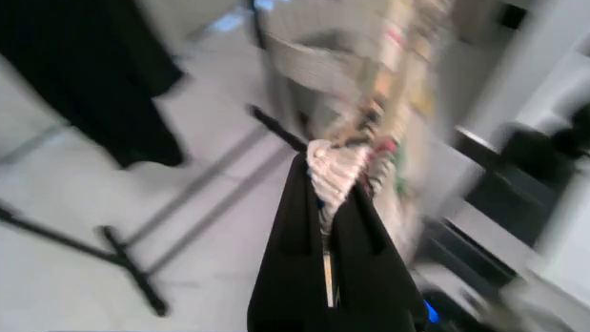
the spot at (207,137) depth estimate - 1.27m
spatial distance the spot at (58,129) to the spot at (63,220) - 0.46m
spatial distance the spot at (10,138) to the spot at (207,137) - 0.82m
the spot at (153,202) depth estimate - 1.14m
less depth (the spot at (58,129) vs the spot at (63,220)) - The spot at (63,220)
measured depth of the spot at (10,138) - 1.26m
